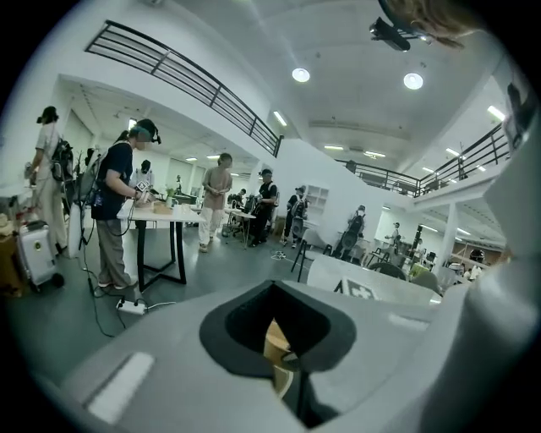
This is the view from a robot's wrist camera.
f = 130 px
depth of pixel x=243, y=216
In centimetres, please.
237.5

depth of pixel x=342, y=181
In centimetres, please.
345.3

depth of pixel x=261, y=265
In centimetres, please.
196.1

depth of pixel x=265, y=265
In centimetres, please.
201.1

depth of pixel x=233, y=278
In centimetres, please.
144.5

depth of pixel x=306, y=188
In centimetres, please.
390.5

